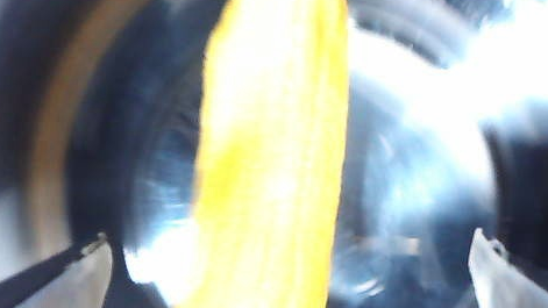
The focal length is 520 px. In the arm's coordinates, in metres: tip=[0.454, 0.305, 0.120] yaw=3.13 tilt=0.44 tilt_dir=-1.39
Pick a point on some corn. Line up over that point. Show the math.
Corn: at (265, 144)
Going straight down, the gripper lands at: (309, 236)
Gap right in the image ≈ -0.013 m
Gap up in the image ≈ 0.029 m
Image right, in the arm's axes = (cos(yaw), sin(yaw)) = (cos(3.13), sin(3.13)) = (-1.000, 0.012)
Image up, in the arm's axes = (-sin(yaw), cos(yaw)) = (-0.012, -1.000)
Move = gap right × image right + gap up × image up = -0.013 × (-1.000, 0.012) + 0.029 × (-0.012, -1.000) = (0.013, -0.029) m
New position = tip + move = (0.454, 0.305) + (0.013, -0.029) = (0.467, 0.276) m
Length of the move = √(0.013² + (-0.029)²) = 0.032 m
Lined up to begin with (within 0.02 m)? 0.032 ≥ 0.02, so no
